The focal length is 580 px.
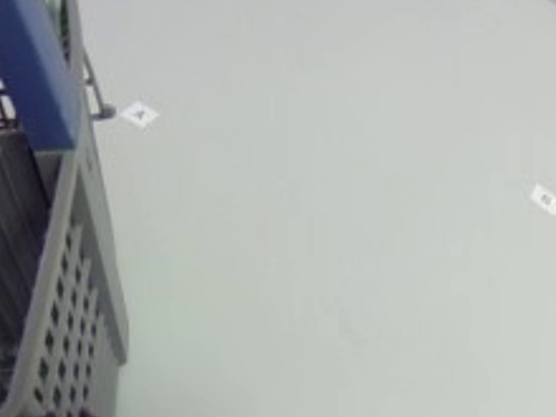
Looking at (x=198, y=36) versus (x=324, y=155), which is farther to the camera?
(x=198, y=36)

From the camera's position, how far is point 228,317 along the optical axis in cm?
23.5

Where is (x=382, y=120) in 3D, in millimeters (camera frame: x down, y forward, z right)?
(-50, 325, 62)

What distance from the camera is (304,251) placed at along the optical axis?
261 millimetres

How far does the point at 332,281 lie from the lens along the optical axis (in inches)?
9.93

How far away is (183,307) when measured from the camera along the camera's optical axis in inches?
9.28

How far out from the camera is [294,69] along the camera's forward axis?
347 mm

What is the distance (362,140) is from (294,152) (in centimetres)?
4.1

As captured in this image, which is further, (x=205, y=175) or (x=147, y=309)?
(x=205, y=175)

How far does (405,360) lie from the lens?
0.232 meters

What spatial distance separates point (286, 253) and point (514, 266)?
11.7cm

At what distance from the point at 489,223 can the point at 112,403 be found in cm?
20.3

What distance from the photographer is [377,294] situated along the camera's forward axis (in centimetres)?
25.1

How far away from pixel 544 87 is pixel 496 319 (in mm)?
203

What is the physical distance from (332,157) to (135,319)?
0.135 metres

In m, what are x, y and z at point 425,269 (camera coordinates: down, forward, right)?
(0.026, 0.263, 0.070)

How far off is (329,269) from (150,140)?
117mm

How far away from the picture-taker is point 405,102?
0.339 meters

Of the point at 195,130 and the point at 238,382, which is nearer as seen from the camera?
the point at 238,382

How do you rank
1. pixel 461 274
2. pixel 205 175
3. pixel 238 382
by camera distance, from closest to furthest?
pixel 238 382, pixel 461 274, pixel 205 175

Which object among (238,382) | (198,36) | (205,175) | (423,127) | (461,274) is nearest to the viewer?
(238,382)

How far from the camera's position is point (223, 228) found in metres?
0.264

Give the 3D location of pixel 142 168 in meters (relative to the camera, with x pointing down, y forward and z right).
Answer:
(-0.021, 0.284, -0.067)
